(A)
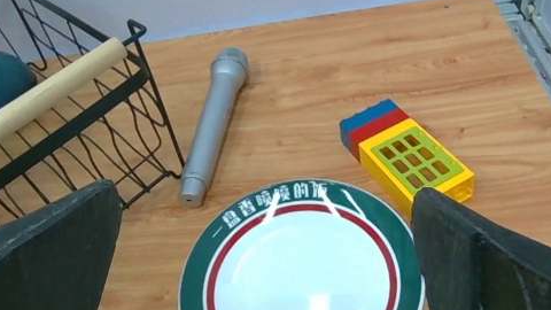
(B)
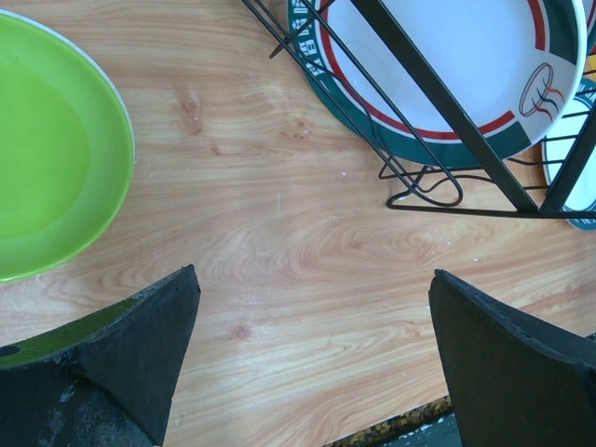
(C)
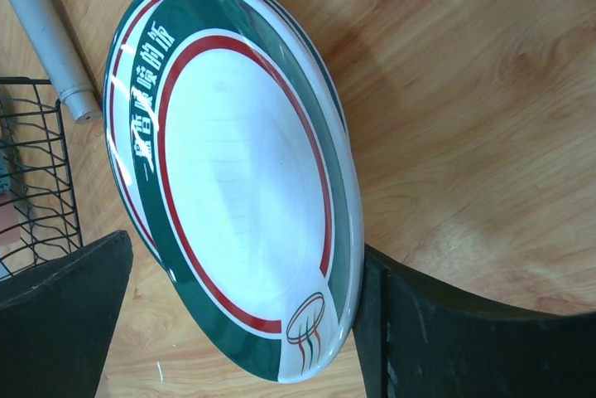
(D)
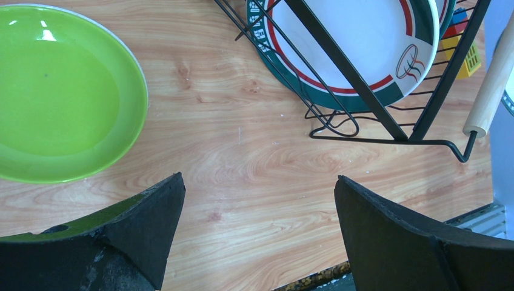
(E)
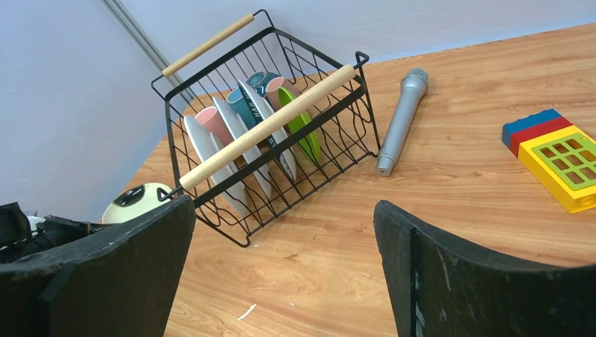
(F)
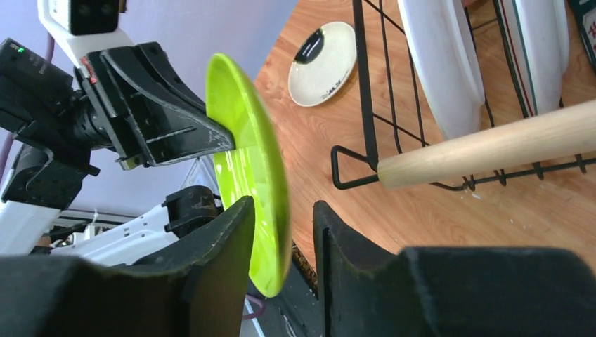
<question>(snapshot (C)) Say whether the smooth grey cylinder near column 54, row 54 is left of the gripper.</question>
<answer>yep</answer>
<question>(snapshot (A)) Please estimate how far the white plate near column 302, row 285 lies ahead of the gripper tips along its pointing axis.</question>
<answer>86 millimetres</answer>
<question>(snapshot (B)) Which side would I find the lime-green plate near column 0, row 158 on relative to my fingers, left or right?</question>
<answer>left</answer>
